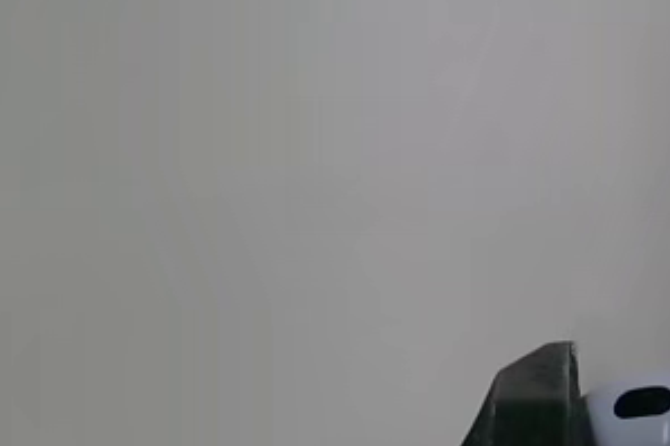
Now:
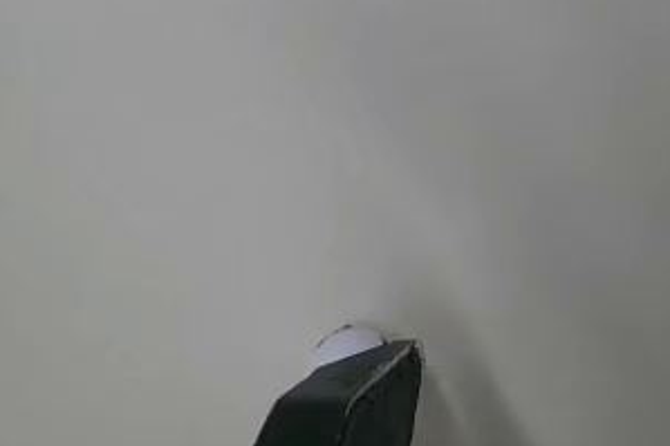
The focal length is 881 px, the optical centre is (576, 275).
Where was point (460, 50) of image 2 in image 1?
out of view
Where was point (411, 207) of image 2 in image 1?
out of view
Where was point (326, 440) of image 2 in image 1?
on the gripper
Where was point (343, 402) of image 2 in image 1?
on the gripper
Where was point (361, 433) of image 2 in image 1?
on the gripper
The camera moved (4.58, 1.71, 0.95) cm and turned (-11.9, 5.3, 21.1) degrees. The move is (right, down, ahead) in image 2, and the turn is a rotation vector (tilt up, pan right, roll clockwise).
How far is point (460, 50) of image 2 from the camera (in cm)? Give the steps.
In image 1: out of view, so can't triangulate
Estimated depth ≈ 12.6 cm
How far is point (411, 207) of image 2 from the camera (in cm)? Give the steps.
In image 1: out of view, so can't triangulate
Estimated depth ≈ 12.8 cm
